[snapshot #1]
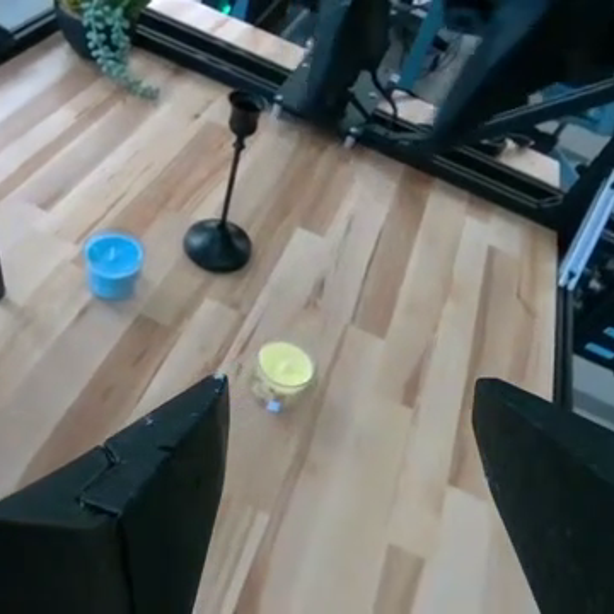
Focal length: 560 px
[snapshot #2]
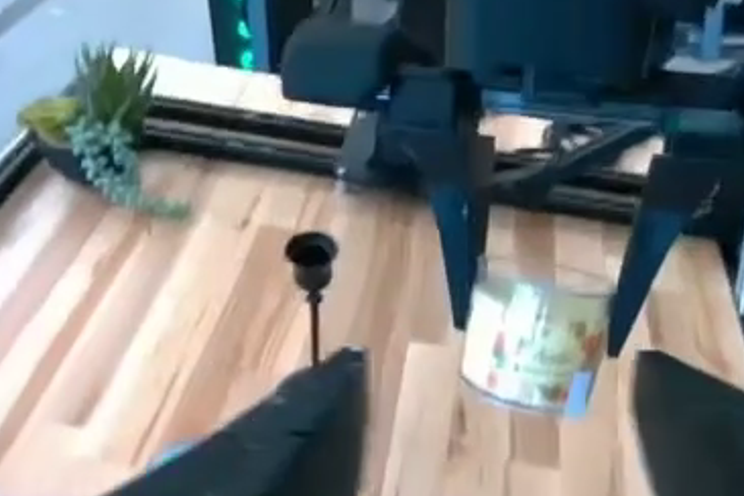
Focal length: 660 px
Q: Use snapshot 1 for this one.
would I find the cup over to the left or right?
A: left
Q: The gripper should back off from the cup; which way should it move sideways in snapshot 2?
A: left
